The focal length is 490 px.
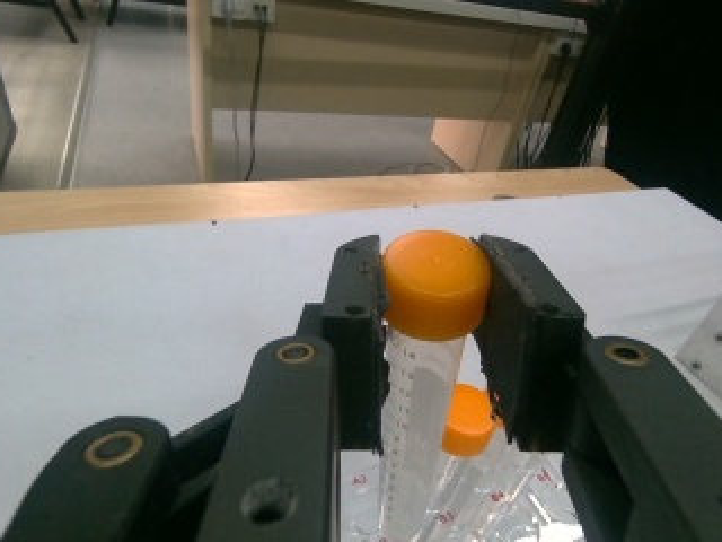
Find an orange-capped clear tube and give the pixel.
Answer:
(434, 339)

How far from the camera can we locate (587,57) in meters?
1.45

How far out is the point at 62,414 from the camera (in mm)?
264

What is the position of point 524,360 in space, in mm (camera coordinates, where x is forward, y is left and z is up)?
(78, -27, -14)

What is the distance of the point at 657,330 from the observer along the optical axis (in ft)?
1.31

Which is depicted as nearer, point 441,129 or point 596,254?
point 596,254

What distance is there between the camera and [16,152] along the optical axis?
5.853ft

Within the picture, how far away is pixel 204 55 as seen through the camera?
1.43 metres

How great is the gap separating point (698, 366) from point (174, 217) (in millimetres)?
453

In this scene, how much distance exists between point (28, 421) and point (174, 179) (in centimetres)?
168.6

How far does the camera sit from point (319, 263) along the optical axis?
0.40 m

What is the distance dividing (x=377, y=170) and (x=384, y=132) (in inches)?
17.65

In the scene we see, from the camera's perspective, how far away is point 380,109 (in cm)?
167.1

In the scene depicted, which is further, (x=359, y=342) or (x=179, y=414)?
(x=179, y=414)

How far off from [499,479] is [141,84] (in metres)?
2.80

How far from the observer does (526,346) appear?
0.08m

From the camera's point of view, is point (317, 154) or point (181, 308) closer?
point (181, 308)

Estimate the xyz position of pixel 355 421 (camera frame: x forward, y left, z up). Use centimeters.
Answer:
(8.0, 0.1, -2.5)
